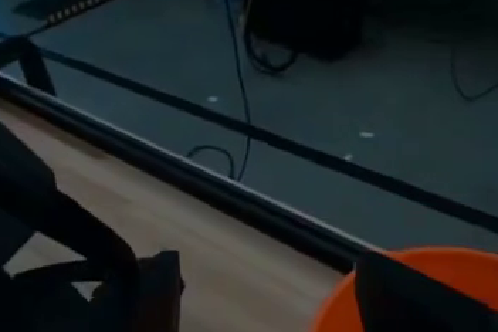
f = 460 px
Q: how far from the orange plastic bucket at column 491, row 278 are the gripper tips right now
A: approx. 173 mm
